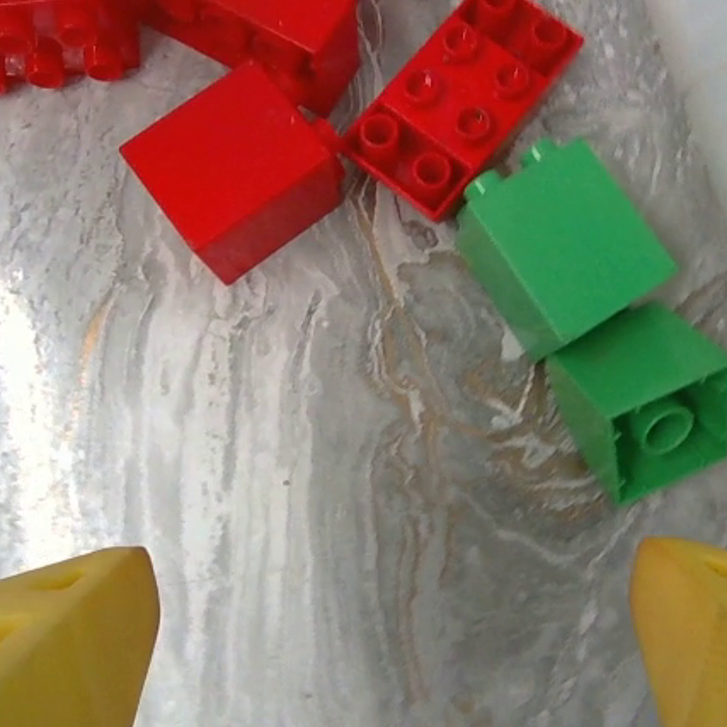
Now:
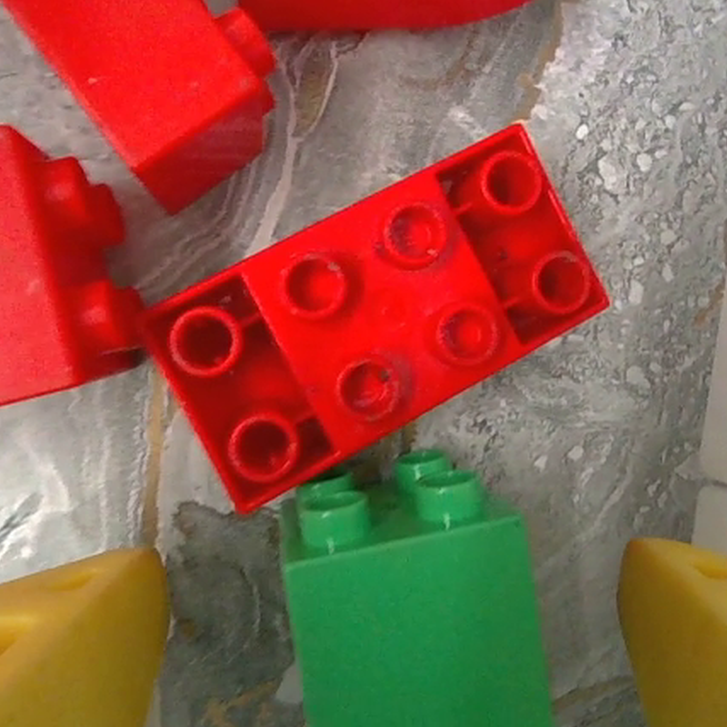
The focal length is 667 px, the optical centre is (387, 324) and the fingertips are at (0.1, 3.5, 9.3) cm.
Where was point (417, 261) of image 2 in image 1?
[467, 51]
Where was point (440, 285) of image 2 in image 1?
[485, 63]
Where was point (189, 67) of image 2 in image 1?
out of view
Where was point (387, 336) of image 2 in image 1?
[469, 97]
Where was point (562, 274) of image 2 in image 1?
[547, 27]
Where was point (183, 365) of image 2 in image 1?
[371, 145]
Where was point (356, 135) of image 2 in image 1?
[404, 37]
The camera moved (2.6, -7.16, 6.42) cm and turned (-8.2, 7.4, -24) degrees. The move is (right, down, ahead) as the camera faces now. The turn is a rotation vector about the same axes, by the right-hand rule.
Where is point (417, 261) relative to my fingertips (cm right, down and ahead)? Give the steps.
Same point in image 1: (467, 51)
Lens distortion: small
With the camera's turn undone = (467, 51) rotated by (8.2, -7.4, 24) degrees = (515, -16)
Disparity in y = -16 - 261 = -277 px
Pixels from centre = -16 - 324 = -340 px
Depth = (focal length * move down - pixels from centre * move ahead) / disparity = (667 * (-7.16) - (-340) * 6.42) / (-277) = (-4775.72 - (-2182.8)) / (-277) = -2592.92 / (-277) = 9.4 cm
Right of the camera = (x - centre x) * depth / focal length = (417 - 387) * 9.4 / 667 = 0.4 cm
Down from the camera = (y - centre y) * depth / focal length = (261 - 324) * 9.4 / 667 = -0.9 cm
From the fingertips = (right, down, depth) - fingertips = (0.4, -0.9, 9.4) - (0.1, 3.5, 9.3) = (0.3, -4.4, 0.1) cm
Would closing now pinch that exact spot? no
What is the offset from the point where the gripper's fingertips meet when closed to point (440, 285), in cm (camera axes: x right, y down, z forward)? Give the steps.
Same point in image 1: (485, 63)
Lens distortion: small
With the camera's turn undone = (485, 63) rotated by (8.2, -7.4, 24) degrees = (526, 4)
Disparity in y = 4 - 285 = -281 px
Pixels from centre = 4 - 324 = -320 px
Depth = (focal length * move down - pixels from centre * move ahead) / disparity = (667 * (-7.16) - (-320) * 6.42) / (-281) = (-4775.72 - (-2054.4)) / (-281) = -2721.32 / (-281) = 9.7 cm
Right of the camera = (x - centre x) * depth / focal length = (440 - 387) * 9.7 / 667 = 0.8 cm
Down from the camera = (y - centre y) * depth / focal length = (285 - 324) * 9.7 / 667 = -0.6 cm
From the fingertips = (right, down, depth) - fingertips = (0.8, -0.6, 9.7) - (0.1, 3.5, 9.3) = (0.7, -4.1, 0.4) cm
Would closing now pinch that exact spot? no
